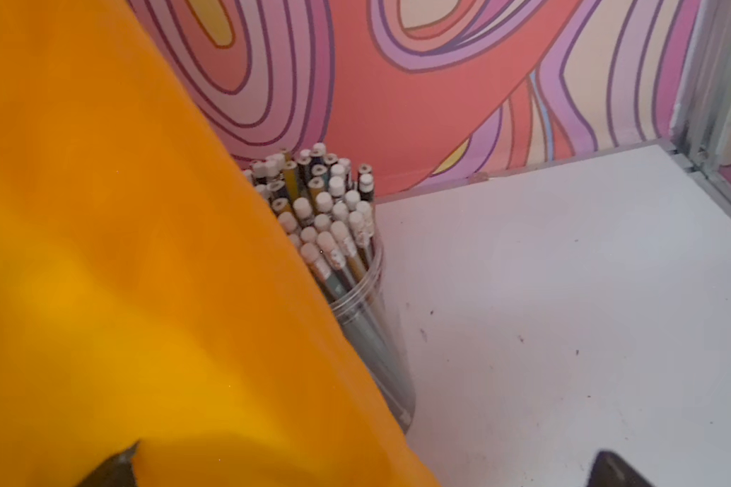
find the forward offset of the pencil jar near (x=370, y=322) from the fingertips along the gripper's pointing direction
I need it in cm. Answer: Close to 14.2 cm.
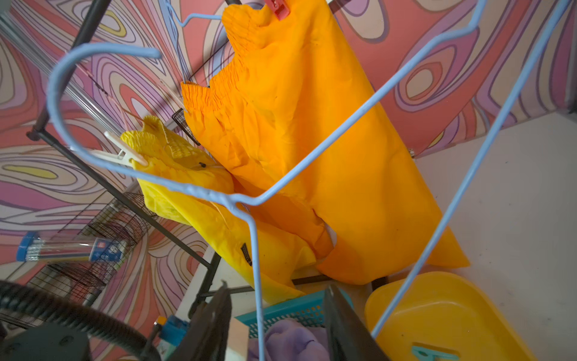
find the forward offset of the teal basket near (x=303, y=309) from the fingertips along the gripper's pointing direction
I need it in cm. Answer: Close to 17.3 cm.
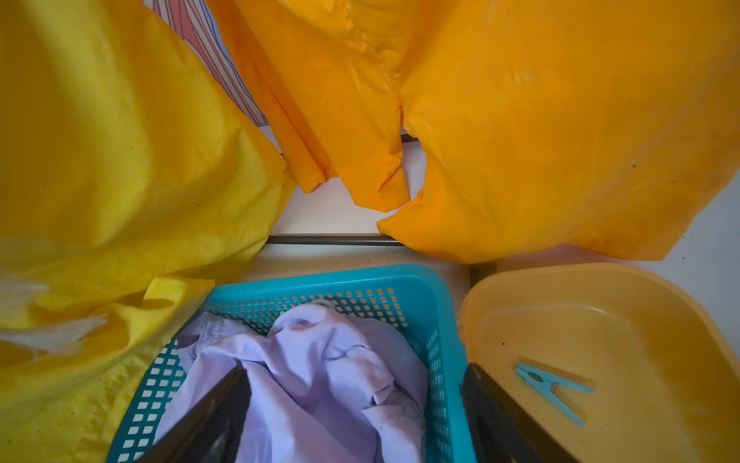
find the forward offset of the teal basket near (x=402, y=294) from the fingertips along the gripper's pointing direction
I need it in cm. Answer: Close to 13.8 cm.
